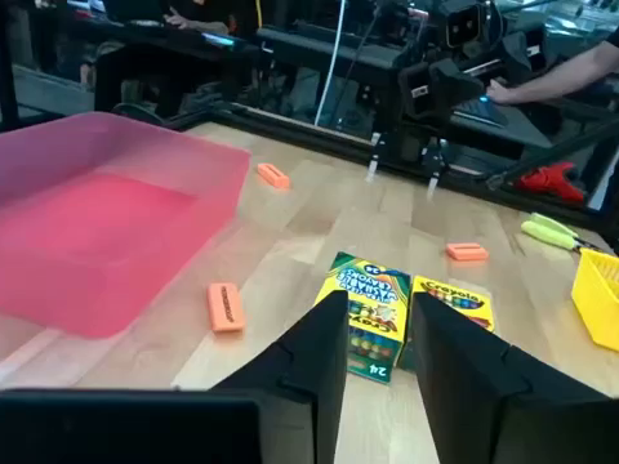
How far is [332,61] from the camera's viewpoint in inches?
40.44

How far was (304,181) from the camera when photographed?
616 millimetres

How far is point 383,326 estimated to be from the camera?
311mm

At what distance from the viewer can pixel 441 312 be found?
89 mm

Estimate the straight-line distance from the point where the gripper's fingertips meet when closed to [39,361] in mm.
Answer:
247

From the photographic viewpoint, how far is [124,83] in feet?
8.690

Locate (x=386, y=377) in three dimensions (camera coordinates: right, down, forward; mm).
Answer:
(57, 106, 301)

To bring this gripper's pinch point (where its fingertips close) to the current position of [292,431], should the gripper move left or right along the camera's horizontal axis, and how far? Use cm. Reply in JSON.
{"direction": "left", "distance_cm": 2.0}

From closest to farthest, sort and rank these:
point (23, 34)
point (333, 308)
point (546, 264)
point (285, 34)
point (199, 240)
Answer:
point (333, 308) < point (199, 240) < point (546, 264) < point (285, 34) < point (23, 34)

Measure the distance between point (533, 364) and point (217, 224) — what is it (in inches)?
15.30

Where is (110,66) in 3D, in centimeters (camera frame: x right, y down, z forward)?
(-117.0, -97.8, 254.6)

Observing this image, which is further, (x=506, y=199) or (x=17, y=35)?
(x=17, y=35)

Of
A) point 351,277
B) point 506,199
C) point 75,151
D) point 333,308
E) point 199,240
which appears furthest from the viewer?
point 506,199

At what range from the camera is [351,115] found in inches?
43.02

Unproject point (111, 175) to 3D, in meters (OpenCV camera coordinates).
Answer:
(-0.230, -0.065, 0.503)

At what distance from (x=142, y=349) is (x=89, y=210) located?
0.202 meters

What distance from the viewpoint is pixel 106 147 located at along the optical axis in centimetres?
50.3

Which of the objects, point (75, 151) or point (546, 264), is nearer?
point (75, 151)

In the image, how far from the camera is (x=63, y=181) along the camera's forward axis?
462 millimetres

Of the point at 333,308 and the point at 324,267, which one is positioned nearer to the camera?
the point at 333,308

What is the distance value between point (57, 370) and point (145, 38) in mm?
2491

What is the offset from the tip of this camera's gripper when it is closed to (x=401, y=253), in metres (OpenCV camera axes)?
(0.090, 0.004, 0.371)

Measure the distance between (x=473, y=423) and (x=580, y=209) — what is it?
803 millimetres

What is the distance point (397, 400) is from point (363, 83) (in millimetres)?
912

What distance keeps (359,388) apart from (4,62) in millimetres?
3653

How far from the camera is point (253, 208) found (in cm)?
50.4

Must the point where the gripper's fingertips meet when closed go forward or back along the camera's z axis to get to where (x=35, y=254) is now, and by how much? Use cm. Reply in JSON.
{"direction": "forward", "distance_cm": 14.4}
